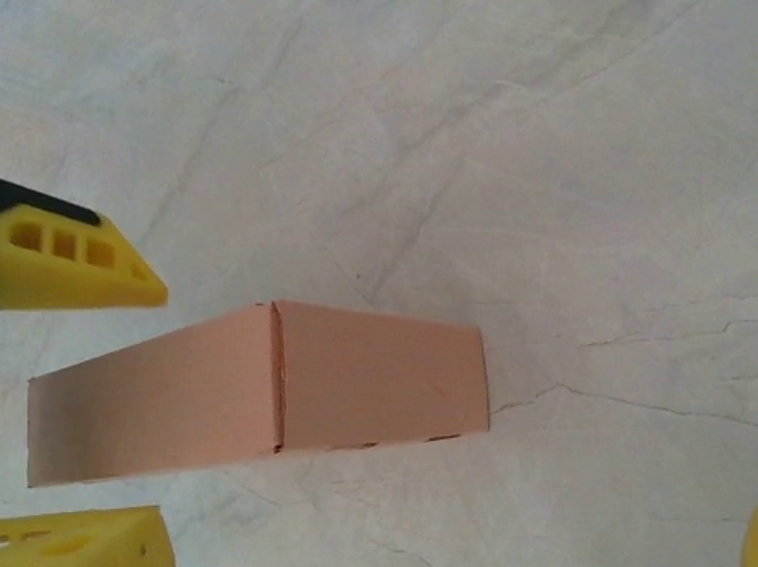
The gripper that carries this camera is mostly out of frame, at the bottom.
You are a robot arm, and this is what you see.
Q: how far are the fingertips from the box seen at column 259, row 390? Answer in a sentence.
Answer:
The box seen at column 259, row 390 is 9.1 centimetres away.
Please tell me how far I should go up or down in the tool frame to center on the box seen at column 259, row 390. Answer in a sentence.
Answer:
Move 2.2 centimetres down.
